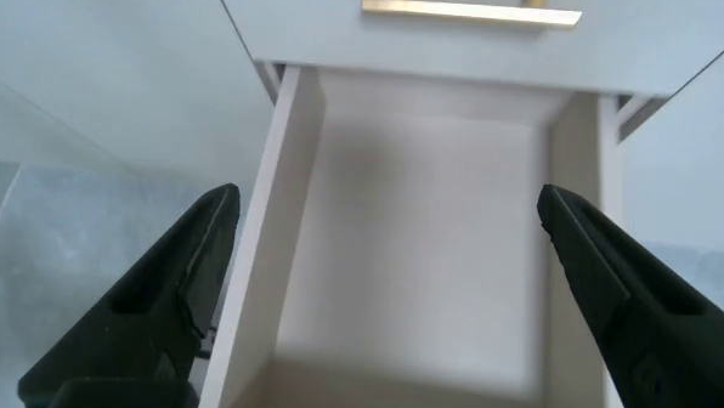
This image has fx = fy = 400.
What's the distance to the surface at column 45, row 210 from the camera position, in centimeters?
101.3 cm
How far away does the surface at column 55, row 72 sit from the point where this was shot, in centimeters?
41.5 cm
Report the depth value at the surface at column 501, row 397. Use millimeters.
453 mm
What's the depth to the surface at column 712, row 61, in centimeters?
26.6 cm
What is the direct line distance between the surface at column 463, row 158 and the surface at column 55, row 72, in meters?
0.472 m
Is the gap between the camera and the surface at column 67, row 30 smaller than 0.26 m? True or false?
False
